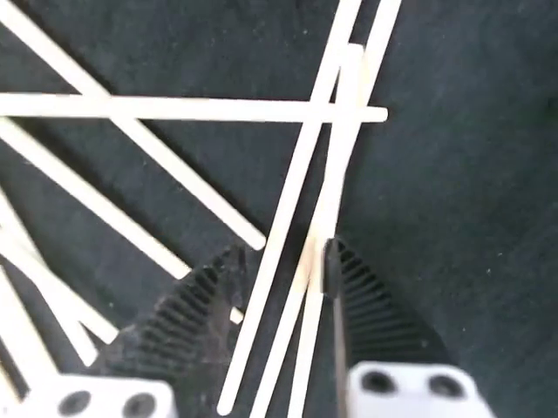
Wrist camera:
1. Depth to the spot at pixel x=166, y=30, please. Report lengths in m.
0.116
2. What distance separates the spot at pixel x=153, y=323 from the camera in m?
0.095
3. Can you tell how far the spot at pixel x=75, y=356 is from the camera in m?
0.155
4. Distance of the spot at pixel x=176, y=303 from the lens in m?
0.101
5. Camera-to-spot at pixel x=75, y=58 range in m?
0.118
